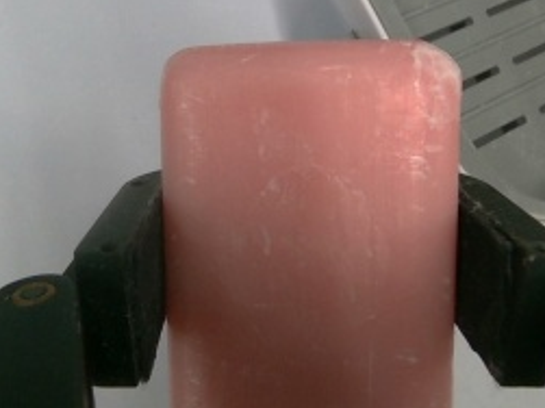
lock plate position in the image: Not in view.
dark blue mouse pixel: No dark blue mouse in this image.
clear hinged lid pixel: Can't see any clear hinged lid.
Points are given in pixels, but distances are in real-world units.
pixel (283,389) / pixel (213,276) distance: 2.1 centimetres.
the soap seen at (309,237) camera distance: 7.2 centimetres.
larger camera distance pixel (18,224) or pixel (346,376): Pixel (18,224).
